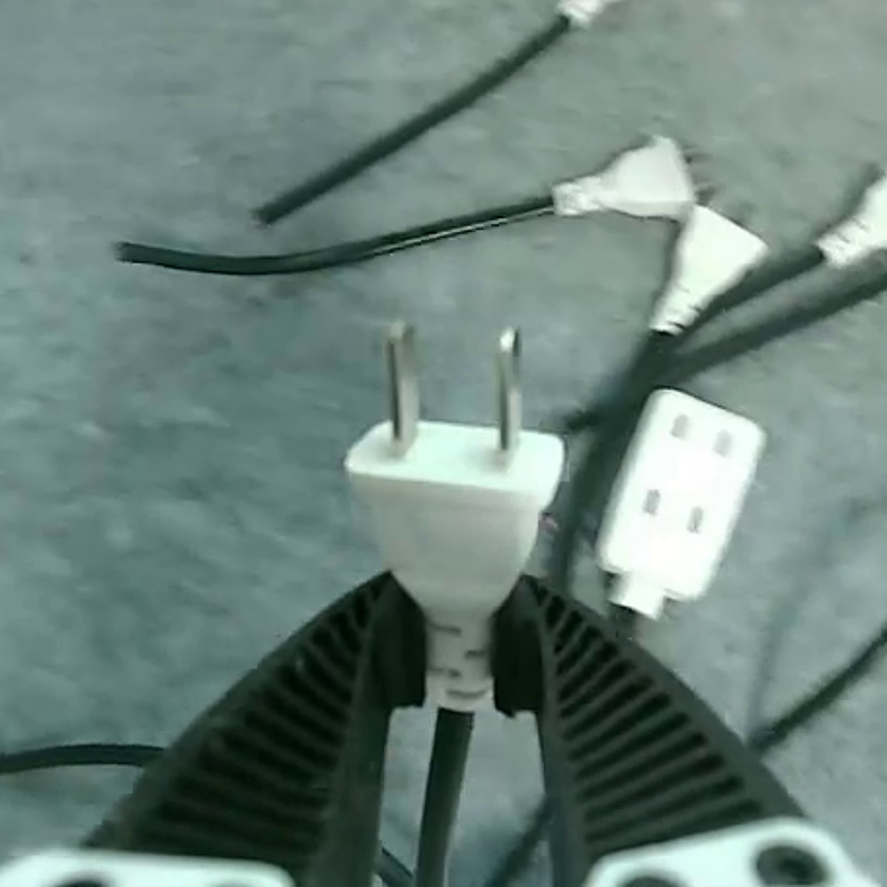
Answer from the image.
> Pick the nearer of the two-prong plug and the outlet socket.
The two-prong plug
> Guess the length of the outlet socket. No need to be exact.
0.06 metres
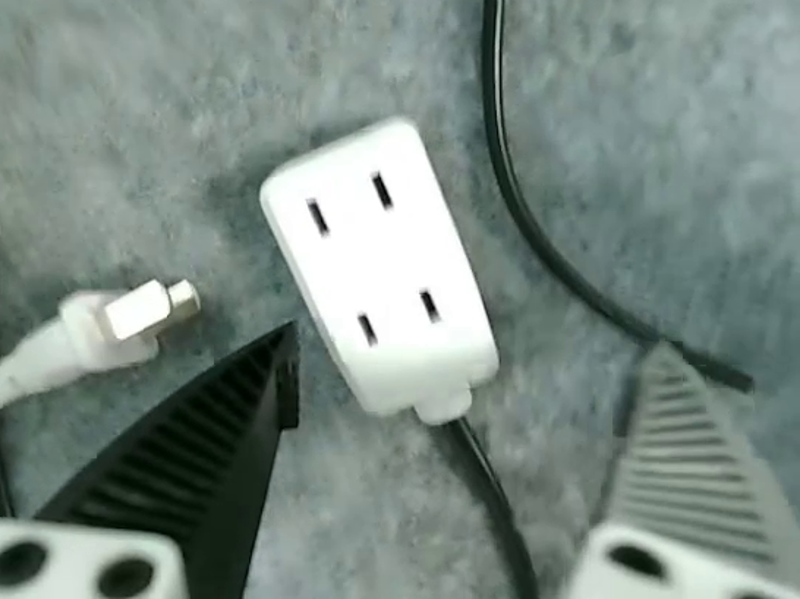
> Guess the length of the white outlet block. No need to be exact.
0.06 metres
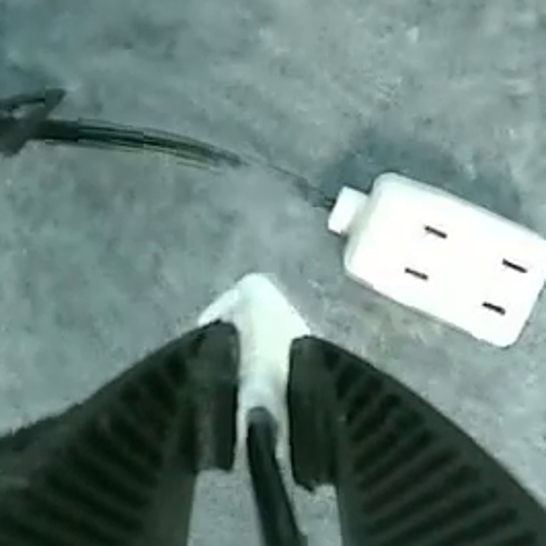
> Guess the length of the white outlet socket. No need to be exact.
0.06 metres
